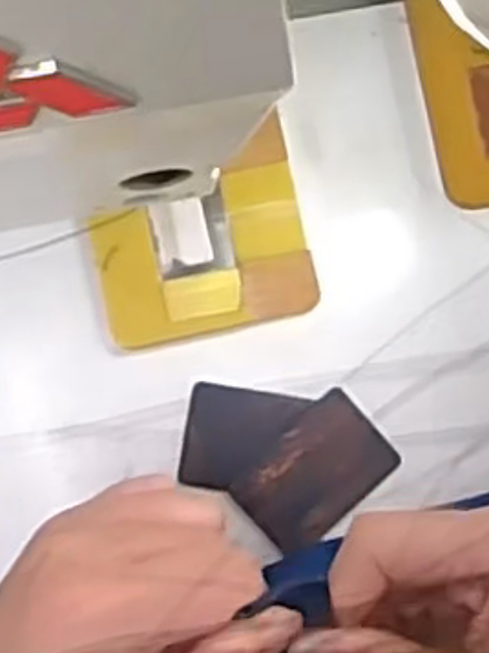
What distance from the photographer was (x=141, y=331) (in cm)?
38.8

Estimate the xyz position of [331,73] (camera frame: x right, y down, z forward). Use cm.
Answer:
(3.1, -8.9, 40.0)

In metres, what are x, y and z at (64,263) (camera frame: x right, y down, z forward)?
(-0.061, -0.021, 0.390)

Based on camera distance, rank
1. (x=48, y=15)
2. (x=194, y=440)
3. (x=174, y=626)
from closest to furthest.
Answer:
(x=48, y=15) < (x=174, y=626) < (x=194, y=440)

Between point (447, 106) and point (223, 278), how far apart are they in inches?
3.90

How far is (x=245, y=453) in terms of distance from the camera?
1.259 feet

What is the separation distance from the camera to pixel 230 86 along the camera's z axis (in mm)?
202

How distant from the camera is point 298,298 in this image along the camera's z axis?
0.390 meters

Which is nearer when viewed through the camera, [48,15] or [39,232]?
[48,15]

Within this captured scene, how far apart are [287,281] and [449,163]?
0.233 ft

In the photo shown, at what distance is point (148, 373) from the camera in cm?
38.8

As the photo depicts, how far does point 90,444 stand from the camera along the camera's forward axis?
0.386 meters

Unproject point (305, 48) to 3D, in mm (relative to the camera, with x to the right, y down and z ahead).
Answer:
(22, -98, 401)

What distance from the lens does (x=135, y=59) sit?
0.192m

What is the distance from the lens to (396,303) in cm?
39.3

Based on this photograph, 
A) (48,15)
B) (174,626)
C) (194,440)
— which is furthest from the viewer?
(194,440)

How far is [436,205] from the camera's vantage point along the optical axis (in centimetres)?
39.5

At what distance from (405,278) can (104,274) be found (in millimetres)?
104

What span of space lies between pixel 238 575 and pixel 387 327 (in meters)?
0.115

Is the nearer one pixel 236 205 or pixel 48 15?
pixel 48 15

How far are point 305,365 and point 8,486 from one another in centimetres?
10.8

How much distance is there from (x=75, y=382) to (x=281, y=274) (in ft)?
0.259
